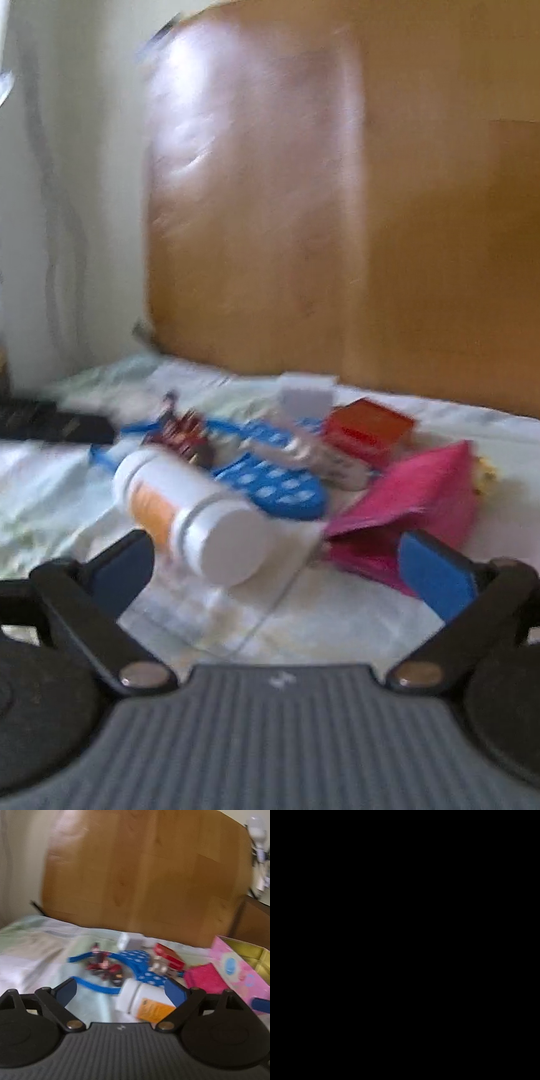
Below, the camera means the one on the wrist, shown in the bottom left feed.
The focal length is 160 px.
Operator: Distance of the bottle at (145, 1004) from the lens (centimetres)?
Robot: around 17.5 centimetres
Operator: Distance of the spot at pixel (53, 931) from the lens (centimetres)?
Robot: around 40.6 centimetres
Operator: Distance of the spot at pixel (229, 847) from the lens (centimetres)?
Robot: around 43.2 centimetres
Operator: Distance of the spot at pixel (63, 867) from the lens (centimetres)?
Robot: around 38.5 centimetres
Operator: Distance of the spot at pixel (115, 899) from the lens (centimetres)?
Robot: around 45.8 centimetres
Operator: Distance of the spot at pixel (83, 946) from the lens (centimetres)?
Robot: around 34.3 centimetres
